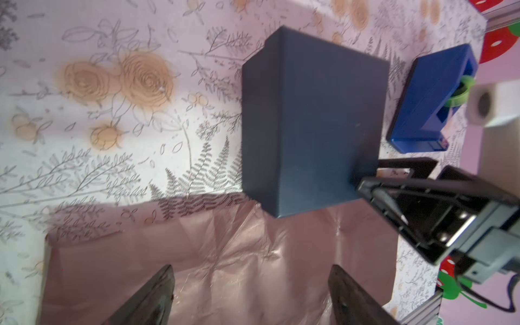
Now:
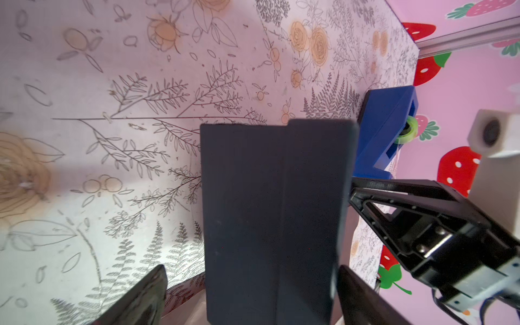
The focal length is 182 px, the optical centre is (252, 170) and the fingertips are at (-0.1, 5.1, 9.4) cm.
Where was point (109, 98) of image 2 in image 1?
[205, 42]
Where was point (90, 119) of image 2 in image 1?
[195, 54]
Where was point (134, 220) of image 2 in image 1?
[212, 129]
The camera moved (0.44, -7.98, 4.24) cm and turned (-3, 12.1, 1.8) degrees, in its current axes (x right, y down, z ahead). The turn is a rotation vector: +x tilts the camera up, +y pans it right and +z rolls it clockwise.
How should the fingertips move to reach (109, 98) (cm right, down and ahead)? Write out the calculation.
In image 1: (205, 42)
Lens distortion: small, but non-square pixels can throw off triangulation
Estimated depth ≈ 11.0 cm
Right of the camera ≈ -8.7 cm
Down from the camera ≈ -4.1 cm
Offset = (right, down, depth) - fingertips = (-8.7, -4.1, 11.0) - (-0.1, 5.1, 9.4) = (-8.6, -9.2, 1.6) cm
Would closing now pinch that exact spot? no
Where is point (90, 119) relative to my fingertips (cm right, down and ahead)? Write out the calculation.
In image 1: (195, 54)
Lens distortion: small, but non-square pixels can throw off triangulation
Estimated depth ≈ 10.7 cm
Right of the camera ≈ -9.5 cm
Down from the camera ≈ -2.8 cm
Offset = (right, down, depth) - fingertips = (-9.5, -2.8, 10.7) - (-0.1, 5.1, 9.4) = (-9.4, -7.9, 1.3) cm
Would closing now pinch that exact spot? no
